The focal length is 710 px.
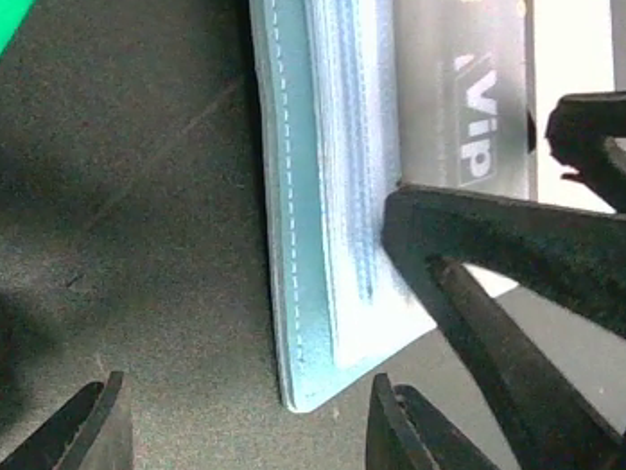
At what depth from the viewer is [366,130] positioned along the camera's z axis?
14.2cm

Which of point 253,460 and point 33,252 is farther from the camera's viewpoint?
point 253,460

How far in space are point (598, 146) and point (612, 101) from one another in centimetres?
1.2

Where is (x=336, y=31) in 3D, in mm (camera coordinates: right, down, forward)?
(4, -39, 134)

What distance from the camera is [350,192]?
142 millimetres

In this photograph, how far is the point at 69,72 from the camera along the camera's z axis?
10.1 centimetres

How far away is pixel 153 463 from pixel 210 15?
3.09 inches

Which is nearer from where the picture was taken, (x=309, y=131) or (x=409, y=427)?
(x=409, y=427)

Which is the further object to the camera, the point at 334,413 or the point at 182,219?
the point at 334,413

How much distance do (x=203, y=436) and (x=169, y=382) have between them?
0.046 feet

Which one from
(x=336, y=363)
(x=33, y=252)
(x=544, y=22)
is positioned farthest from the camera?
(x=544, y=22)

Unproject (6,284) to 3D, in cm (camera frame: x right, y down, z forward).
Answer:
(-4.3, 0.7, 9.6)

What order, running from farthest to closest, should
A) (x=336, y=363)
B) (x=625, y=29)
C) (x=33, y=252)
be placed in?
(x=625, y=29), (x=336, y=363), (x=33, y=252)

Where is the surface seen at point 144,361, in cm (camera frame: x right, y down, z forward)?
(-2.8, 2.1, 11.7)

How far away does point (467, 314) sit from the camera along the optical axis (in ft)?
0.45

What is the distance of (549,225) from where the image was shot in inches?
4.48

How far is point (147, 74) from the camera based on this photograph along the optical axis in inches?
4.44

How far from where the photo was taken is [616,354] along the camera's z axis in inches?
12.47

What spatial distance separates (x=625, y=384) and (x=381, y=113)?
23.8 cm

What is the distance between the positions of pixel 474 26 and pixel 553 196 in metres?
0.06

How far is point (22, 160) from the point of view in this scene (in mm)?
97

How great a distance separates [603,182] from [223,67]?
103 mm

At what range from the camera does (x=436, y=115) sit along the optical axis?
156mm
